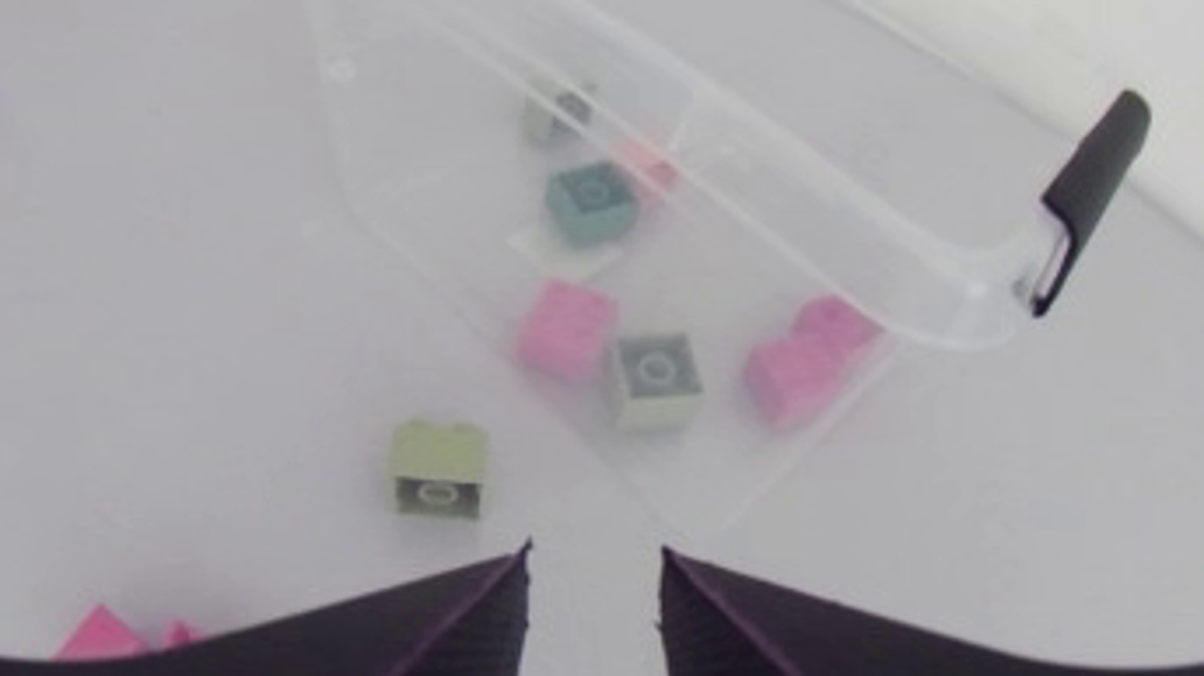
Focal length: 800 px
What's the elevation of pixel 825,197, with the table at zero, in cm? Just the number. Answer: 17
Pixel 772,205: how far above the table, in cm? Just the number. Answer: 17
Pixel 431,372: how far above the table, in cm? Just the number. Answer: 0
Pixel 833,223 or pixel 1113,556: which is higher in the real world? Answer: pixel 833,223
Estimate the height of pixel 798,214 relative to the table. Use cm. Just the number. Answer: 17
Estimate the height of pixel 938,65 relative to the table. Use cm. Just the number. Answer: 13
